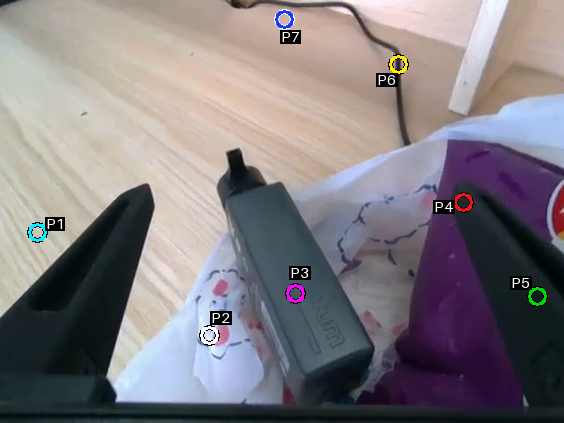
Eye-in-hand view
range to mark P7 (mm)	514
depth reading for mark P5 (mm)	79
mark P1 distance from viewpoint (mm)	292
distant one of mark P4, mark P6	mark P6
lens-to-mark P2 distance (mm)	154
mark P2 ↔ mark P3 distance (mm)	38
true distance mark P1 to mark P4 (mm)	301
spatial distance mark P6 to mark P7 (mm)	183
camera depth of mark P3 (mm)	158
